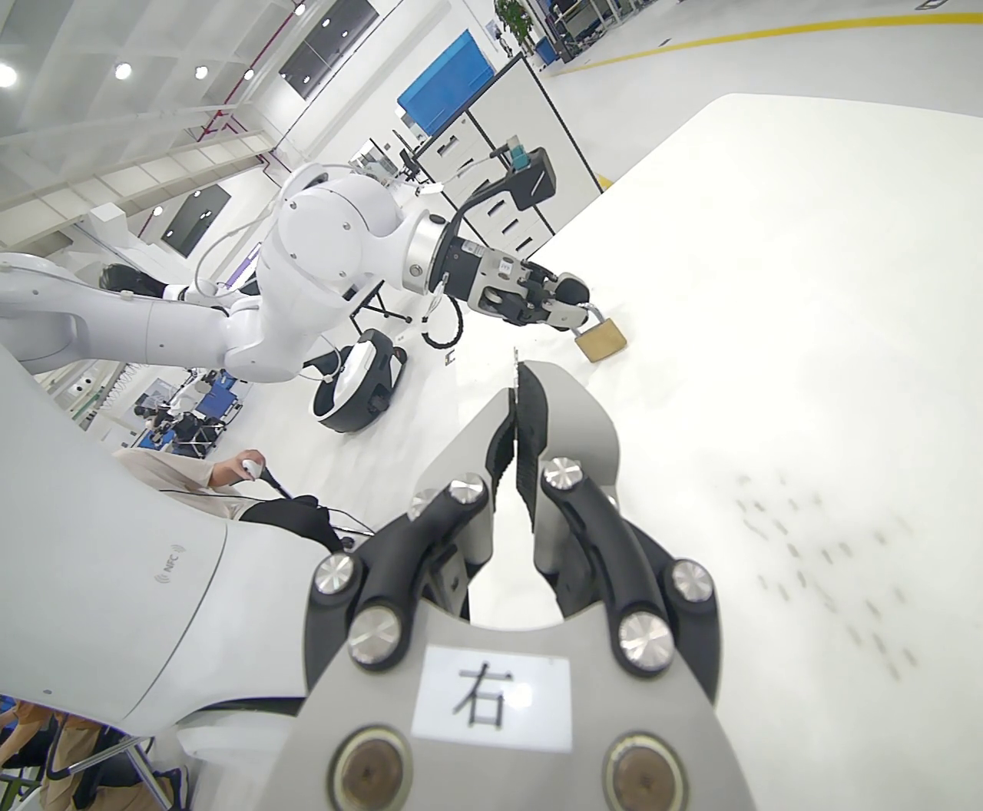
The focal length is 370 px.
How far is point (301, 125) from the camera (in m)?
4.96
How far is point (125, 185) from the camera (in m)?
3.88
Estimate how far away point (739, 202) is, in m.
0.39
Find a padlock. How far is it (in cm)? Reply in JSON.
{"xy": [602, 339], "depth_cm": 38.0}
